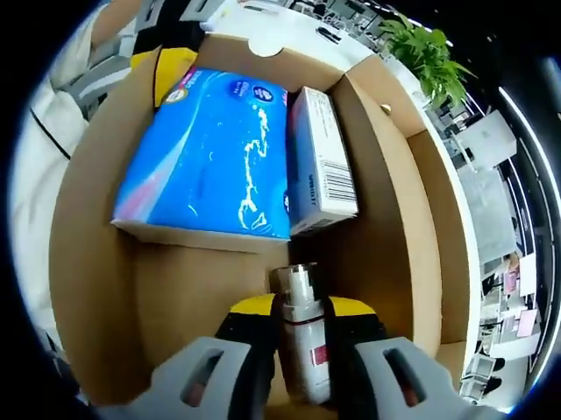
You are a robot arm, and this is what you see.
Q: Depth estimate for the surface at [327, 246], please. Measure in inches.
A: 5.3 inches.
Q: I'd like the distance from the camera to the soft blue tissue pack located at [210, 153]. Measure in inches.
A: 3.4 inches.
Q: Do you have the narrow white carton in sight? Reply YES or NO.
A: YES.
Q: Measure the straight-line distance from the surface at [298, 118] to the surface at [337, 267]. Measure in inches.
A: 4.6 inches.
